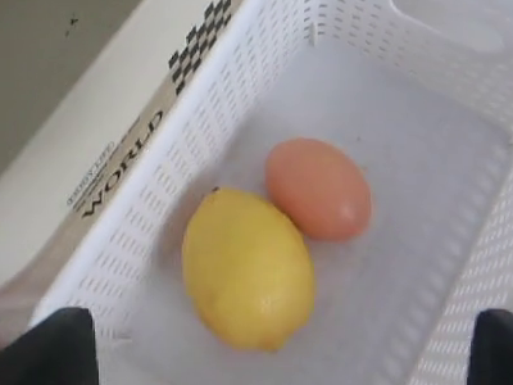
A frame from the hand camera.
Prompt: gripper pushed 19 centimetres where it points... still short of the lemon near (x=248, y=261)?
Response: No

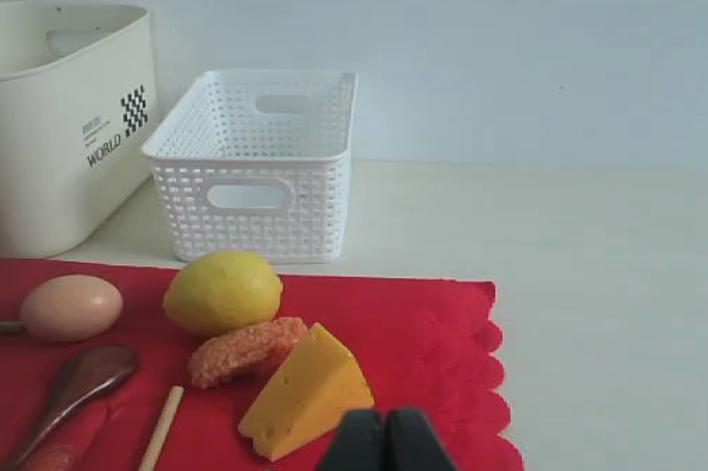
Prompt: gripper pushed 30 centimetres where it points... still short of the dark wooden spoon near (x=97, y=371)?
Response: No

